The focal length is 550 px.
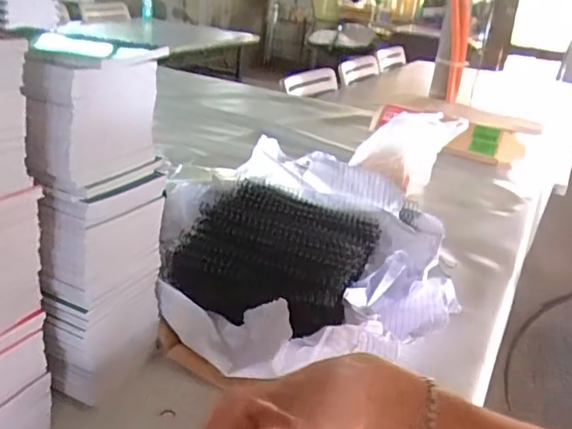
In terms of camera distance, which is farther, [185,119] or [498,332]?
[185,119]

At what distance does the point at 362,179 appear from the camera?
595 mm

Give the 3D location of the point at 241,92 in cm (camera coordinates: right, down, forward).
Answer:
(-11.5, -31.9, 142.4)

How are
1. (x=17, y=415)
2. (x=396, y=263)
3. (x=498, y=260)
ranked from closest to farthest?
(x=17, y=415), (x=396, y=263), (x=498, y=260)

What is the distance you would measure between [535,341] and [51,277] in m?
0.599

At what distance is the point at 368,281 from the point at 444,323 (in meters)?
0.080

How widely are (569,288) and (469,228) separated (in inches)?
67.62

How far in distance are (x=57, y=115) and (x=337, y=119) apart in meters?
1.027

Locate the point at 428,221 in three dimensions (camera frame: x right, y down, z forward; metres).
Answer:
(0.199, 0.010, 0.762)

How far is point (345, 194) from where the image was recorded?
0.609m

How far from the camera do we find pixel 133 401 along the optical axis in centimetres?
43.7

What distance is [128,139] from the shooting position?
0.386 m

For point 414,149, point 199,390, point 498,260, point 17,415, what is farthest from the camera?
point 414,149

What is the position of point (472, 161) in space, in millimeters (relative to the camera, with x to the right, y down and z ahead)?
(358, -102, 1044)

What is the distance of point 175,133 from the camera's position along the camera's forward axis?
1.054 metres

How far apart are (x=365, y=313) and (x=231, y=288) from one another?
0.393 feet

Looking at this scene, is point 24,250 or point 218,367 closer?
point 24,250

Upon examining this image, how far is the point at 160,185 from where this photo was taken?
0.412 meters

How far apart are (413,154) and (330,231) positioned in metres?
0.400

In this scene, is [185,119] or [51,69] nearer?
[51,69]

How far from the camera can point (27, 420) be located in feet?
1.235

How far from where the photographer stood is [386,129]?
0.882 metres

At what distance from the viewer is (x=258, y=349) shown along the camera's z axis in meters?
0.469
